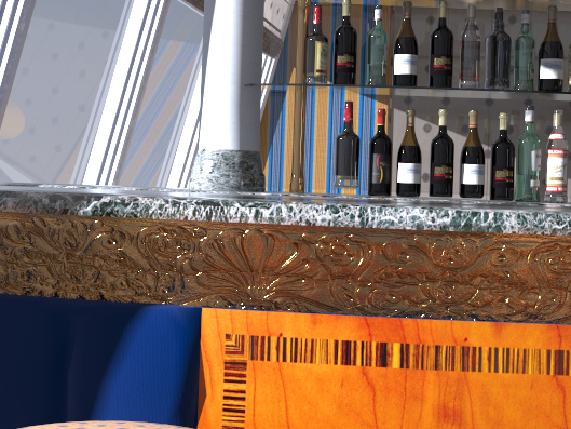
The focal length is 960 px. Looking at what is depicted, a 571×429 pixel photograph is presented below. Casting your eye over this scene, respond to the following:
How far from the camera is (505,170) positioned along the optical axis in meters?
2.64

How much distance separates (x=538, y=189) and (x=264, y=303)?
4.73 ft

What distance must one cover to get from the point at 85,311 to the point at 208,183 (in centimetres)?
125

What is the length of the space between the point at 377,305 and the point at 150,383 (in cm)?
36

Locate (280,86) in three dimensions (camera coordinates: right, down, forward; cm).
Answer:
(-2, -35, 263)

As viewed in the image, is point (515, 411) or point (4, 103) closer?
point (515, 411)

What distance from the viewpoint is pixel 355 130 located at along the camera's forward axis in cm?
277

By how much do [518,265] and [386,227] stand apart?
197 millimetres

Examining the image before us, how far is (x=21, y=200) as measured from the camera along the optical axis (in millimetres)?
1431

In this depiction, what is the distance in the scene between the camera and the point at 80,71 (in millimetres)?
26860

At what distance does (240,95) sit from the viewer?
2.72 meters

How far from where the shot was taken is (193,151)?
6747 millimetres

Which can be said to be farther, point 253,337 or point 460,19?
point 460,19

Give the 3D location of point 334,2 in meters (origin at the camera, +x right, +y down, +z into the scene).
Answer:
(0.14, -0.61, 2.73)

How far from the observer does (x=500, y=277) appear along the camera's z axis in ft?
4.57

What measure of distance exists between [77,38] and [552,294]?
26583 millimetres

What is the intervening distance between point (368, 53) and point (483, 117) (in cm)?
40

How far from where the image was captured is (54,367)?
58.6 inches

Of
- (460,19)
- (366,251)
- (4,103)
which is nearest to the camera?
(366,251)

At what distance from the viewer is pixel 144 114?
92.5ft

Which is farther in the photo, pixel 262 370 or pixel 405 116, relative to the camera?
pixel 405 116

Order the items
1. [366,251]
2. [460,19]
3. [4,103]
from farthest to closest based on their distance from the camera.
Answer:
1. [4,103]
2. [460,19]
3. [366,251]

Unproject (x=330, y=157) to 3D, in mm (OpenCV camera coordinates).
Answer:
(131, -166, 2773)
